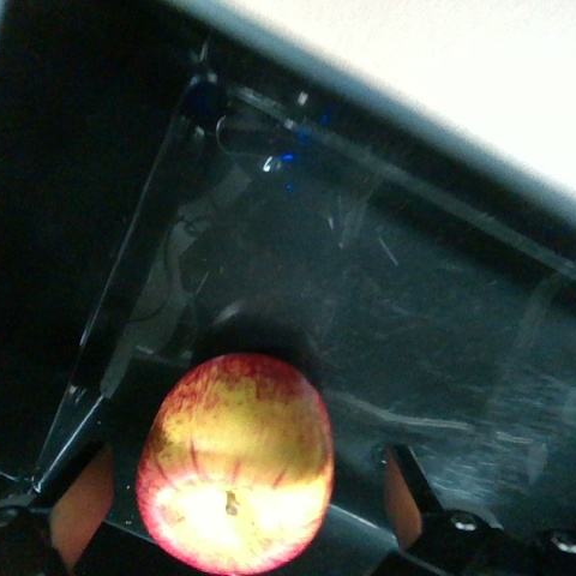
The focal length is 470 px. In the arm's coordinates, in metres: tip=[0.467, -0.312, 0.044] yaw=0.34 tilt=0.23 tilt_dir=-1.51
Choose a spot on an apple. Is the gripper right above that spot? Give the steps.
Apple: at (235, 461)
Where the gripper would land: (248, 469)
Gap right in the image ≈ -0.002 m
Gap up in the image ≈ 0.016 m
Image right, in the arm's axes = (cos(yaw), sin(yaw)) = (cos(0.34), sin(0.34)) = (0.943, 0.333)
Image up, in the arm's axes = (-sin(yaw), cos(yaw)) = (-0.333, 0.943)
Move = gap right × image right + gap up × image up = -0.002 × (0.943, 0.333) + 0.016 × (-0.333, 0.943) = (-0.007, 0.014) m
New position = tip + move = (0.467, -0.312) + (-0.007, 0.014) = (0.460, -0.298) m
Length of the move = √((-0.007)² + 0.014²) = 0.016 m
Lined up (within 0.02 m)? 0.016 < 0.02, so yes
